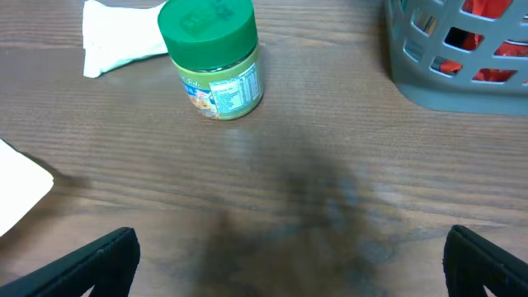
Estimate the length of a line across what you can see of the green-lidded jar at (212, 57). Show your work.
Physical size ≈ 6.1 cm
Opposite edges: (174, 62), (258, 53)
Size in the image = sqrt((258 - 174)^2 + (62 - 53)^2) = 84 px
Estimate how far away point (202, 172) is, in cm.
21.2
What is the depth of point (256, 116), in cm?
23.6
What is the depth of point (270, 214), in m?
0.191
